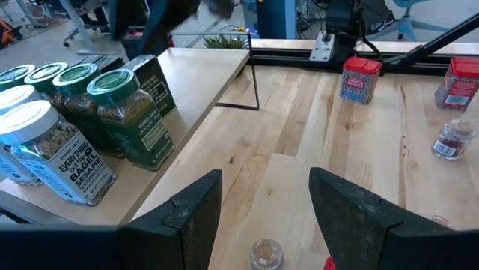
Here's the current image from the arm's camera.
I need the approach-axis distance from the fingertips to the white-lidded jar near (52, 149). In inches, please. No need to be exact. 4 inches.
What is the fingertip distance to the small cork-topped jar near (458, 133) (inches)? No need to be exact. 16 inches.
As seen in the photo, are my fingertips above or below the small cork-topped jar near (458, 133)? In the photo, the fingertips are below the small cork-topped jar near (458, 133).
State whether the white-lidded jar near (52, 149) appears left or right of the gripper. Left.
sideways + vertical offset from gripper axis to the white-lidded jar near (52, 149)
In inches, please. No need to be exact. Left: 7 inches, then down: 1 inch.
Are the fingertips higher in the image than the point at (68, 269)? Yes.
